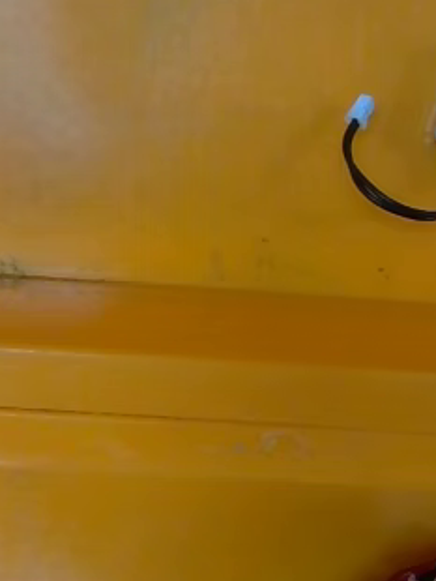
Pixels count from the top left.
Question: camera to pixel (4,237) distance pls
Answer: 0.224 metres

Question: Which is the more faraway one, pixel (326,565) or pixel (118,44)?
Answer: Pixel (326,565)

Question: What is the depth value of pixel (416,135)?
Answer: 0.228 metres

Question: please estimate depth for pixel (431,446)
Answer: 0.177 metres

Question: Compute the norm of the vector from pixel (55,90) to pixel (238,553).
Answer: 0.161 metres

